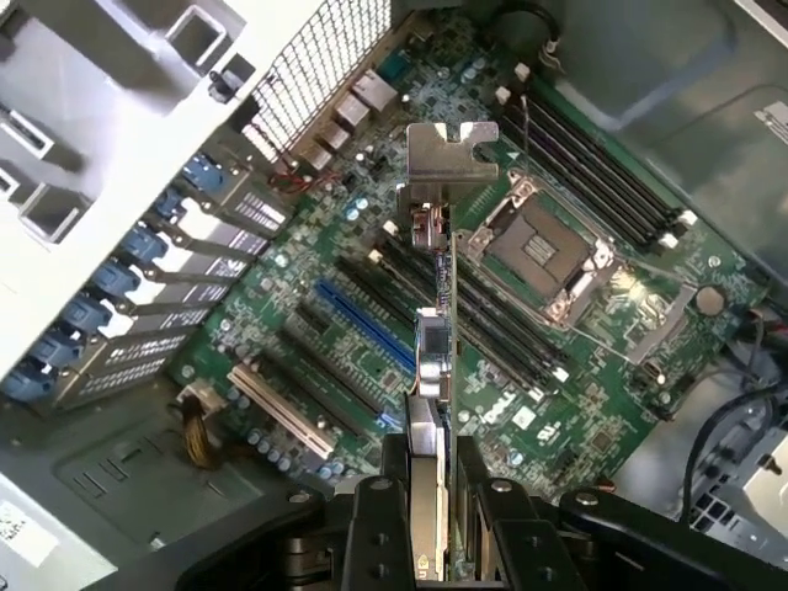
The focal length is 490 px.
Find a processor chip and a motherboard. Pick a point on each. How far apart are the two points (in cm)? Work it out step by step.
Processor chip: at (543, 251), depth ~ 33.1 cm
Motherboard: at (600, 296), depth ~ 33.2 cm
Gap in the image plane ~ 5.0 cm
Depth gap = 33.2 - 33.1 = 0.1 cm
Total distance = sqrt(gap in the image plane**2 + depth gap**2) = sqrt(5.0**2 + 0.1**2) = 5.0 cm
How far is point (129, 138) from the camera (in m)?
0.340
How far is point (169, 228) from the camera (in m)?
0.221
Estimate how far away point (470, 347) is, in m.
0.332
